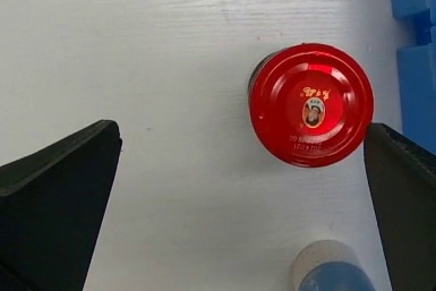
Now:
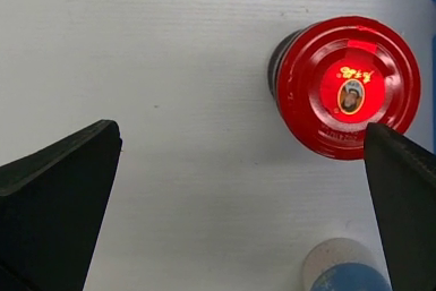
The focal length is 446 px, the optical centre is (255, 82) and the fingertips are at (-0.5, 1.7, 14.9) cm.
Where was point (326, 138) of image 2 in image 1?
[295, 150]
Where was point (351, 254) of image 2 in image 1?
[334, 253]
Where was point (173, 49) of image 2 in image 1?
[161, 75]
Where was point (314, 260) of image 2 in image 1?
[301, 262]
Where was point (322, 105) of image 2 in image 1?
[289, 121]
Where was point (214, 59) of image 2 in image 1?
[198, 82]
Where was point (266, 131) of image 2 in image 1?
[249, 146]
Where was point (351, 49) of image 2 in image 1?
[311, 71]
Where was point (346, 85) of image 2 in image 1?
[309, 102]
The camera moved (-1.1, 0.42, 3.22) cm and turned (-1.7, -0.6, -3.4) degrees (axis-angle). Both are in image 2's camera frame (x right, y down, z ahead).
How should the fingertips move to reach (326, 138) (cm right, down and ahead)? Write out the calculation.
In image 1: (295, 150)
Lens distortion: small
With the camera's turn undone = (295, 150) rotated by (1.7, 0.6, 3.4) degrees = (296, 139)
Shift in x = 296 - 326 = -30 px
Pixels from centre = 296 - 255 = 41 px
Depth = (focal length * move right - pixels from centre * move ahead) / shift = (446 * (-1.1) - 41 * 3.22) / (-30) = (-490.6 - 132.02) / (-30) = -622.62 / (-30) = 20.8 cm
Right of the camera = (x - centre x) * depth / focal length = (326 - 255) * 20.8 / 446 = 3.3 cm
Down from the camera = (y - centre y) * depth / focal length = (138 - 82) * 20.8 / 446 = 2.6 cm
Offset = (right, down, depth) - fingertips = (3.3, 2.6, 20.8) - (-0.5, 1.7, 14.9) = (3.8, 0.9, 5.9) cm
Is that point where the fingertips would close? no
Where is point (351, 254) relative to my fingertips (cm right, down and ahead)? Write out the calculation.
In image 1: (334, 253)
Lens distortion: small
With the camera's turn undone = (334, 253) rotated by (1.7, 0.6, 3.4) degrees = (328, 243)
Shift in x = 328 - 351 = -23 px
Pixels from centre = 328 - 255 = 73 px
Depth = (focal length * move right - pixels from centre * move ahead) / shift = (446 * (-1.1) - 73 * 3.22) / (-23) = (-490.6 - 235.06) / (-23) = -725.66 / (-23) = 31.6 cm
Right of the camera ~ 6.9 cm
Down from the camera ~ 12.3 cm
Offset = (right, down, depth) - fingertips = (6.9, 12.3, 31.6) - (-0.5, 1.7, 14.9) = (7.4, 10.6, 16.7) cm
Is that point where the fingertips would close? no
